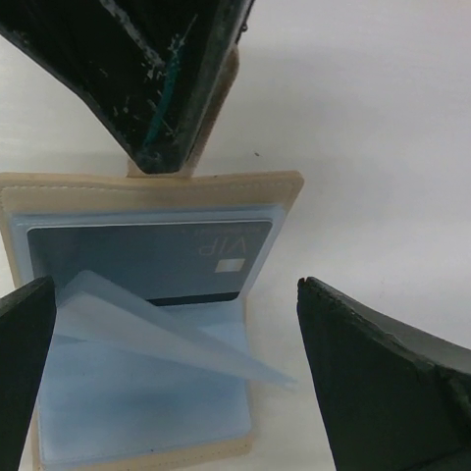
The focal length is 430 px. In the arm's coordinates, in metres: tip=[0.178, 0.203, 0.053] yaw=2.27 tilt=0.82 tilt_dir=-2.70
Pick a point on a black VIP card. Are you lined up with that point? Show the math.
Black VIP card: pixel (183, 264)
Going straight down, the gripper lands at: (164, 276)
Offset right in the picture ~ 0.007 m
Offset up in the picture ~ 0.005 m
Picture right, in the arm's axes = (cos(yaw), sin(yaw)) = (cos(2.27), sin(2.27)) = (-0.644, 0.765)
Picture up, in the arm's axes = (-sin(yaw), cos(yaw)) = (-0.765, -0.644)
Move = offset right * picture right + offset up * picture up = 0.007 * (-0.644, 0.765) + 0.005 * (-0.765, -0.644) = (-0.008, 0.002) m
New position = tip + move = (0.178, 0.203) + (-0.008, 0.002) = (0.170, 0.205) m
Distance to move = sqrt((-0.008)**2 + 0.002**2) = 0.008 m
Lined up (within 0.02 m)? 0.008 < 0.02, so yes
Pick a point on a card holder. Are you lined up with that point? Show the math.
Card holder: pixel (151, 245)
Going straight down, the gripper lands at: (164, 276)
Offset right in the picture ~ -0.007 m
Offset up in the picture ~ 0.014 m
Picture right, in the arm's axes = (cos(yaw), sin(yaw)) = (cos(2.27), sin(2.27)) = (-0.644, 0.765)
Picture up, in the arm's axes = (-sin(yaw), cos(yaw)) = (-0.765, -0.644)
Move = offset right * picture right + offset up * picture up = -0.007 * (-0.644, 0.765) + 0.014 * (-0.765, -0.644) = (-0.006, -0.014) m
New position = tip + move = (0.178, 0.203) + (-0.006, -0.014) = (0.172, 0.189) m
Distance to move = sqrt((-0.006)**2 + (-0.014)**2) = 0.015 m
Lined up (within 0.02 m)? 0.015 < 0.02, so yes
